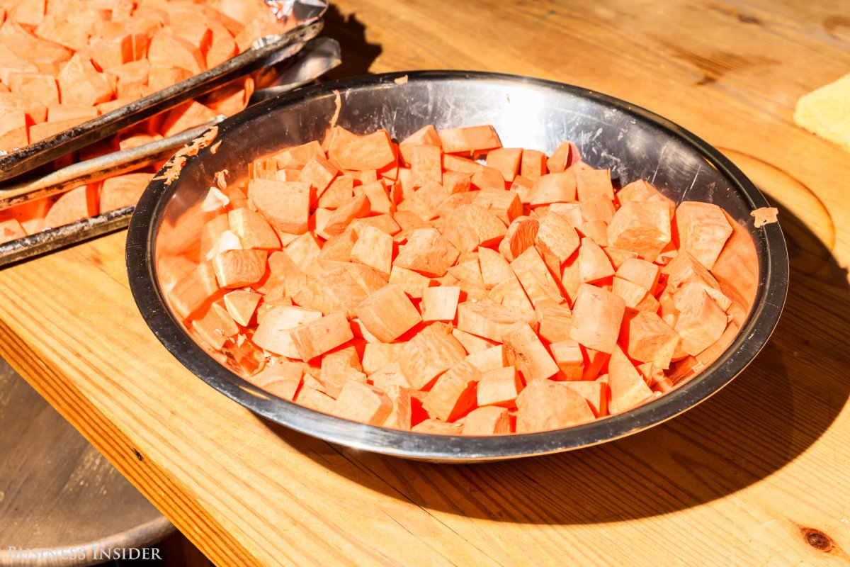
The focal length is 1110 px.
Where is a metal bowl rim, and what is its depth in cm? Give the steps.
Location: (457, 443)
Edge pixels: (136, 300), (778, 315)
Apparent size = sqrt((778 - 136)^2 + (315 - 300)^2) = 642 px
Actual size: about 38.0 cm
Distance from the camera = focal length * actual size / apparent size = 1110 * 38.0 / 642 = 65.7 cm
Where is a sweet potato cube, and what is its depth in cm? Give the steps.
Location: (550, 407)
Edge pixels: (517, 407), (589, 406)
Apparent size = sqrt((589 - 517)^2 + (407 - 406)^2) = 72 px
Actual size: about 4.4 cm
Distance from the camera = focal length * actual size / apparent size = 1110 * 4.4 / 72 = 67.8 cm
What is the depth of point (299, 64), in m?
0.981
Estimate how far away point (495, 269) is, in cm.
76.6
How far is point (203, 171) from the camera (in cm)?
81.5
